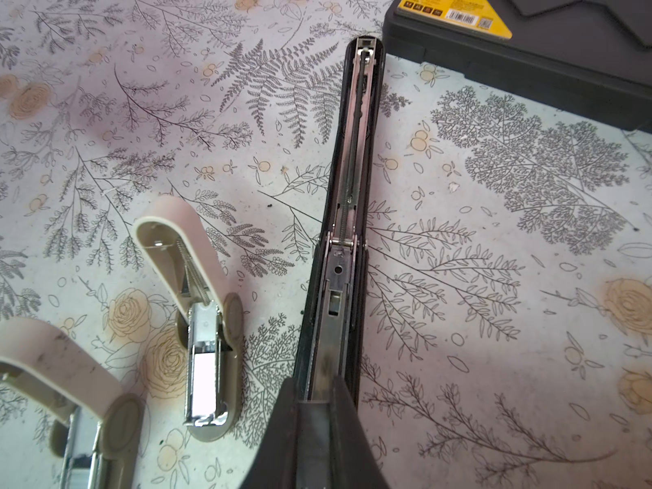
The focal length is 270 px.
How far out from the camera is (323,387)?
12.0 cm

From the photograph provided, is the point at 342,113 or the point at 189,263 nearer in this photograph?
the point at 189,263

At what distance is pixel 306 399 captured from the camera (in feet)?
0.392

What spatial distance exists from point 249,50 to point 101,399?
0.824 feet

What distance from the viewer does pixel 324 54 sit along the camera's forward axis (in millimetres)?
223

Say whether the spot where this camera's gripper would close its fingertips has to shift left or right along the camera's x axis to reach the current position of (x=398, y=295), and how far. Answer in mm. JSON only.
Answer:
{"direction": "right", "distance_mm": 46}

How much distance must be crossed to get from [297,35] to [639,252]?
0.898ft

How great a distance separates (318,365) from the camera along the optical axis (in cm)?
12.3

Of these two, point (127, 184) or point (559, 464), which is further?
point (127, 184)

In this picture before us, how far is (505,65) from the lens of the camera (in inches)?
7.33

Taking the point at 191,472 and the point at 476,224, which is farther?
the point at 476,224

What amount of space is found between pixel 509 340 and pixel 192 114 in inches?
10.05

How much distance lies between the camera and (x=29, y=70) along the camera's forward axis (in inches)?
9.46

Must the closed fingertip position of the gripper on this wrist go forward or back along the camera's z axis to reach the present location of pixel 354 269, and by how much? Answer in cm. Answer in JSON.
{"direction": "forward", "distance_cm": 4.2}

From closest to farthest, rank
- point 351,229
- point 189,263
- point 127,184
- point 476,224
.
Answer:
point 189,263 → point 351,229 → point 476,224 → point 127,184

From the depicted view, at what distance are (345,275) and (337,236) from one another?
0.066 ft

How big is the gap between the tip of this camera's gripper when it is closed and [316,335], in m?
0.033

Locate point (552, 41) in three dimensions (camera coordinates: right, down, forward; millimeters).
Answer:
(145, -122, 179)

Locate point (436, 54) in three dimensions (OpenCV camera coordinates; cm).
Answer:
(8.1, -13.1, 20.2)

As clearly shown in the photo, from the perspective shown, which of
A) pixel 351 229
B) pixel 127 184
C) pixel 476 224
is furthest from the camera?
pixel 127 184

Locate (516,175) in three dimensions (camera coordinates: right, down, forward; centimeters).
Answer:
(12.0, -4.1, 17.9)

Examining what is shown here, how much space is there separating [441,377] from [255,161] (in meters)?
0.169

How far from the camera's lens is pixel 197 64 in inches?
9.02

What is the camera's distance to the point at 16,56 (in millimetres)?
248

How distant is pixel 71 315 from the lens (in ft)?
0.544

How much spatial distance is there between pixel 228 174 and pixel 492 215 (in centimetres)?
17.4

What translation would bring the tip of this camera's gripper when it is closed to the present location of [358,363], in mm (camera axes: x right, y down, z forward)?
(21, 6, 42)
